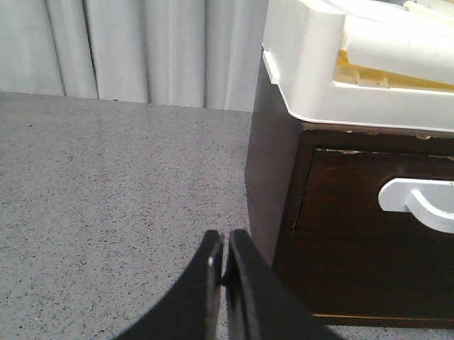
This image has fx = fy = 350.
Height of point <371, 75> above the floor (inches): 9.6
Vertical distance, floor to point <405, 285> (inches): 2.5
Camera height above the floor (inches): 12.3
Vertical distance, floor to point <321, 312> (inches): 0.8
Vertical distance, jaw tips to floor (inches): 8.8
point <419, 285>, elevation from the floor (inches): 2.5
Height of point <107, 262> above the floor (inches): 0.0
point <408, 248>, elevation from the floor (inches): 4.2
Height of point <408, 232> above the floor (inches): 4.9
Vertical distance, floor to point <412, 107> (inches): 9.0
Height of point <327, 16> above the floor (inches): 11.0
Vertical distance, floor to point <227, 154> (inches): 0.0
